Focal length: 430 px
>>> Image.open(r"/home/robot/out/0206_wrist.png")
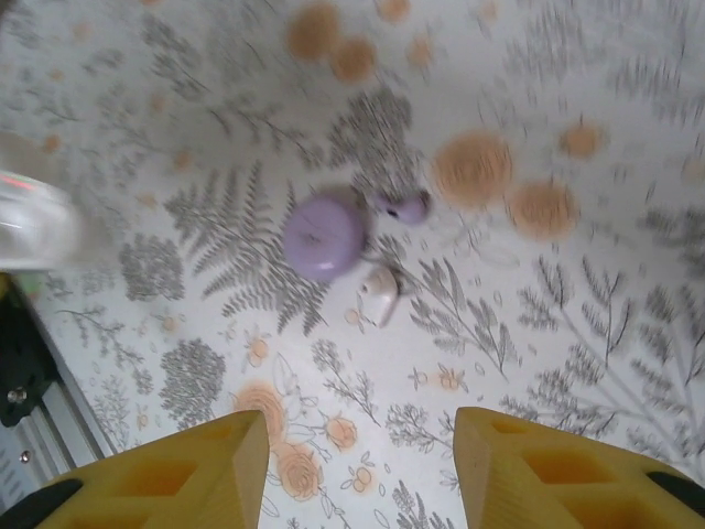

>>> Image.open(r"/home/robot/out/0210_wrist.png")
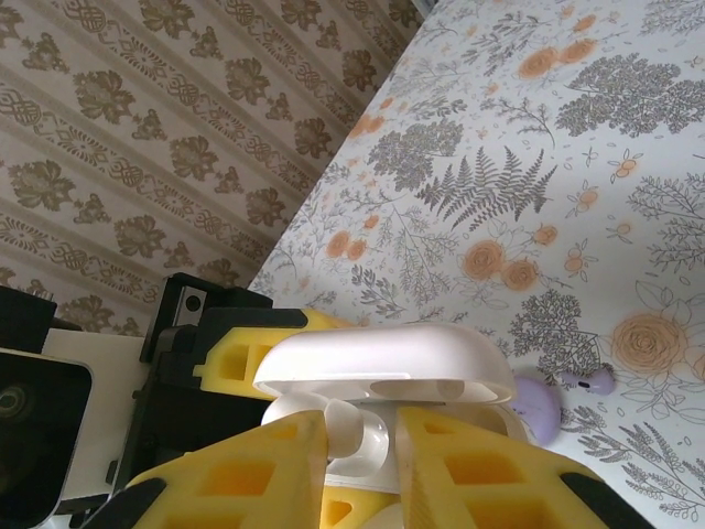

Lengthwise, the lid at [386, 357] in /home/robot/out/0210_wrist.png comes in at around 5.3 centimetres.
